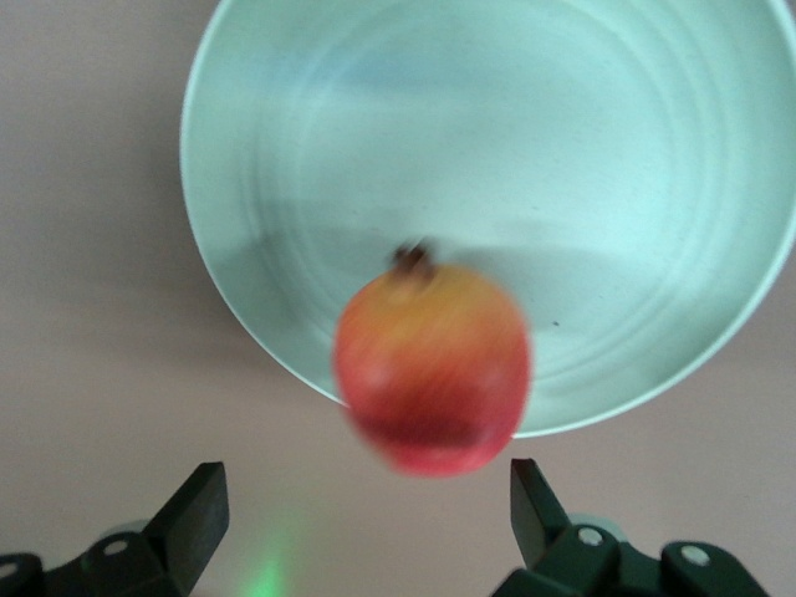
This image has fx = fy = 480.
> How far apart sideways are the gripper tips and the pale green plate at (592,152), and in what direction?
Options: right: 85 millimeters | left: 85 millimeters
right: 85 millimeters
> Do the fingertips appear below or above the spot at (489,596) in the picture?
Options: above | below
above
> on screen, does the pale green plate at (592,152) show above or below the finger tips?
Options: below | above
above
